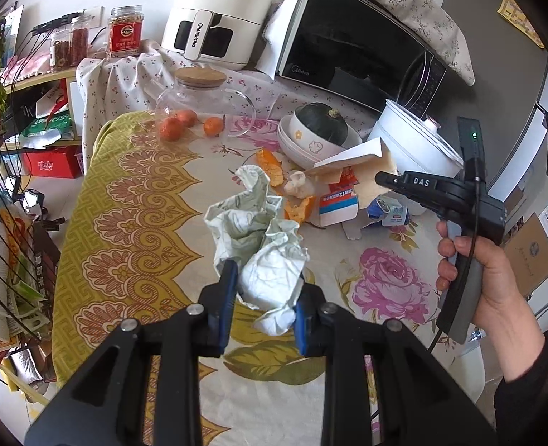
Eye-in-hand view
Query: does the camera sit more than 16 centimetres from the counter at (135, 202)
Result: Yes
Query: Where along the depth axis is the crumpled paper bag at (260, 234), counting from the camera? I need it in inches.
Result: 4.8 inches
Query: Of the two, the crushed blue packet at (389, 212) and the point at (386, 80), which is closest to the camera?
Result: The crushed blue packet at (389, 212)
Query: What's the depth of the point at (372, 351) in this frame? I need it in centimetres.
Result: 6.9 centimetres
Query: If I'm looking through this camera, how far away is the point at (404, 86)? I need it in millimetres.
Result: 421 millimetres
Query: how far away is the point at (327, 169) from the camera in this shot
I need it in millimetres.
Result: 284 millimetres
